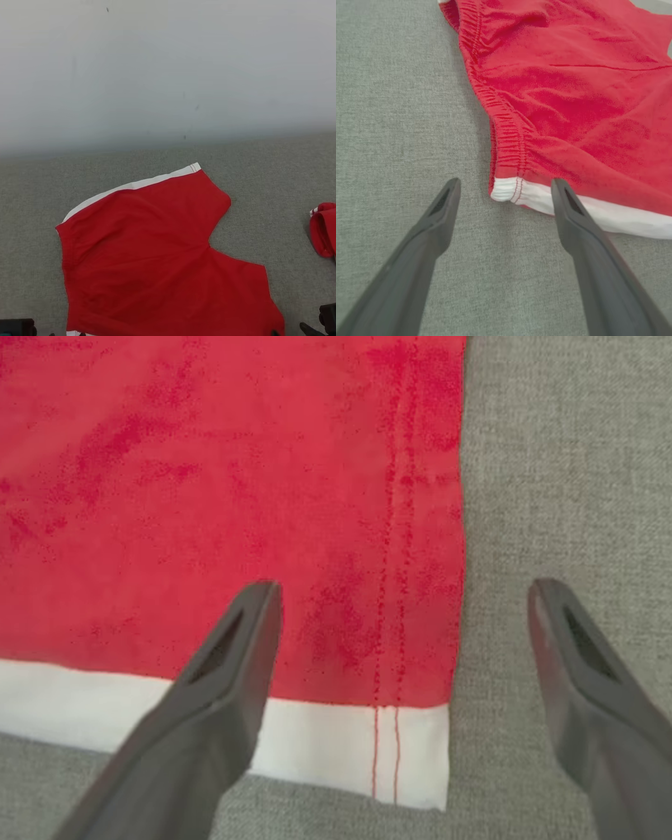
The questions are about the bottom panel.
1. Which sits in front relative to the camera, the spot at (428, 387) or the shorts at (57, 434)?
The spot at (428, 387), by the look of it.
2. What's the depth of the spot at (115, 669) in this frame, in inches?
6 in.
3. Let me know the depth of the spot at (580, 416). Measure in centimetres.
I'd say 15 cm.
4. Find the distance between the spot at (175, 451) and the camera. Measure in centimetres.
Its depth is about 17 cm.
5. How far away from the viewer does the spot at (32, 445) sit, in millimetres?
The depth is 185 mm.
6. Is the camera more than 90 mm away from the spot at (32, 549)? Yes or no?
yes
